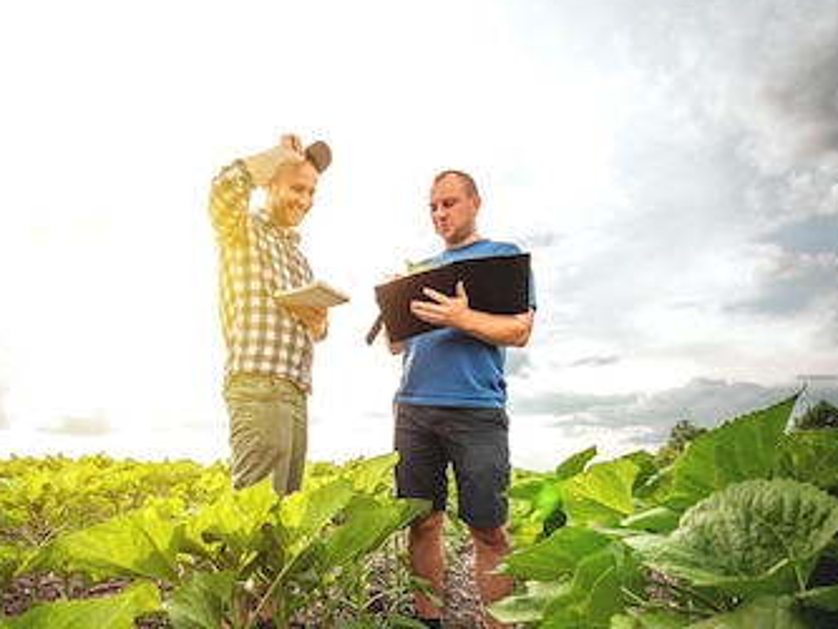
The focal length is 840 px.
Report the depth value at the spot at pixel (766,506).
(A) 0.3 feet
(B) 1.4 feet
(C) 3.0 feet
(D) 0.6 feet
Answer:
(C)
From the camera, how far is the plaid button-up shirt at (257,283)?
(A) 4.2 feet
(B) 6.2 feet
(C) 9.3 feet
(D) 13.9 feet
Answer:
(C)
Relative to the camera, is the spot at pixel (731,557) nearer than the man in blue t-shirt at (456,423)?
(A) Yes
(B) No
Answer:
(A)
From where the camera stands, is the man in plaid shirt at (257,313) or the spot at pixel (147,549) closer?
(A) the spot at pixel (147,549)
(B) the man in plaid shirt at (257,313)
Answer:
(A)
the depth at the spot at pixel (484,295)?
(A) 8.5 feet
(B) 5.9 feet
Answer:
(A)
The man in blue t-shirt at (456,423) is how far from the man in plaid shirt at (257,313)?
(A) 1.4 feet
(B) 4.7 feet
(C) 2.5 feet
Answer:
(C)
